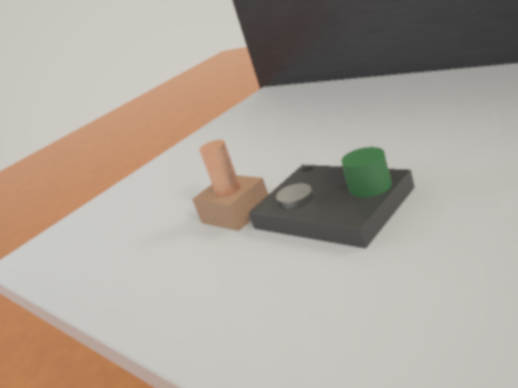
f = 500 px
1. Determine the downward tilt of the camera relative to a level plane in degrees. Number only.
26
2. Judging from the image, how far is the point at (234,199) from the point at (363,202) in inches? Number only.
6.3
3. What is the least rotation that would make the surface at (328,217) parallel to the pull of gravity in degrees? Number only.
89
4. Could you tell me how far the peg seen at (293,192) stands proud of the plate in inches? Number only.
0.4
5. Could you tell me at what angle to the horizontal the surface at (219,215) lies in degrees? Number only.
90
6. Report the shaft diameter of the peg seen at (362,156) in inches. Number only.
1.9
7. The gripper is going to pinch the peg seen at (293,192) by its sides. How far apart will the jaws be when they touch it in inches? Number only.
1.7
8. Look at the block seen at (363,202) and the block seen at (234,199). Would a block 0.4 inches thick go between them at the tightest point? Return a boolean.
true
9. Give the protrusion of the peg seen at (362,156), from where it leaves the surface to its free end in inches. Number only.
1.6
